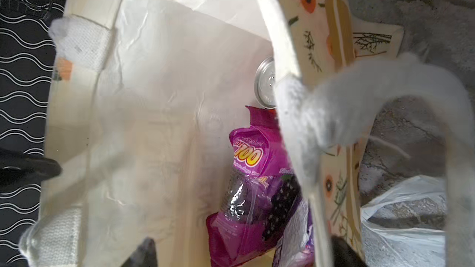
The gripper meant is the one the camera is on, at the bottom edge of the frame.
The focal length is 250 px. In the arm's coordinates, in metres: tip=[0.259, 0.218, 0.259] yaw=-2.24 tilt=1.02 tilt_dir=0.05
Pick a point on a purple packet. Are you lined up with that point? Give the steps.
Purple packet: at (293, 261)
Where the gripper would land, going straight down: (412, 198)
Error right in the picture ≈ -0.067 m
Error up in the picture ≈ -0.044 m
Picture right, in the arm's axes = (cos(yaw), sin(yaw)) = (cos(-2.24), sin(-2.24)) = (-0.620, -0.784)
Picture up, in the arm's axes = (-sin(yaw), cos(yaw)) = (0.784, -0.620)
Move = error right * picture right + error up * picture up = -0.067 * (-0.620, -0.784) + (-0.044) * (0.784, -0.620) = (0.007, 0.080) m
Goal = tip + move = (0.259, 0.218) + (0.007, 0.080) = (0.266, 0.298) m
Length of the move = sqrt(0.007^2 + 0.080^2) = 0.080 m
Lined up (within 0.02 m)? 0.080 >= 0.02, so no
